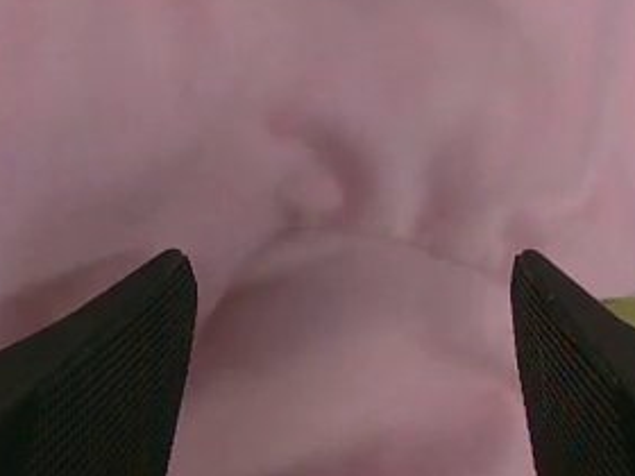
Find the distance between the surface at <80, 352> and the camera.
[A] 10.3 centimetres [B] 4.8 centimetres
[A] 10.3 centimetres
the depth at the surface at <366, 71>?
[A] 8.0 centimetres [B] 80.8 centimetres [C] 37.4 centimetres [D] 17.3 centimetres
[D] 17.3 centimetres
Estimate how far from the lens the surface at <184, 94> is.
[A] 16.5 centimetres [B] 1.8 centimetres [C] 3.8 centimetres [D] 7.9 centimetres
[A] 16.5 centimetres
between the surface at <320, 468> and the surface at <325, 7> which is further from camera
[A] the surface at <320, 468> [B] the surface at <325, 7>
[A] the surface at <320, 468>
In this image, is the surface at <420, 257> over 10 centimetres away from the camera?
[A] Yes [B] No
[A] Yes
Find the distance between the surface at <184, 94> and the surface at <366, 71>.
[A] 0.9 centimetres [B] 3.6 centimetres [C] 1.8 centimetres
[B] 3.6 centimetres
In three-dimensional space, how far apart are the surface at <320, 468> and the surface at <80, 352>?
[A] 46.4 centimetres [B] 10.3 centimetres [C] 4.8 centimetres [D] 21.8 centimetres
[B] 10.3 centimetres
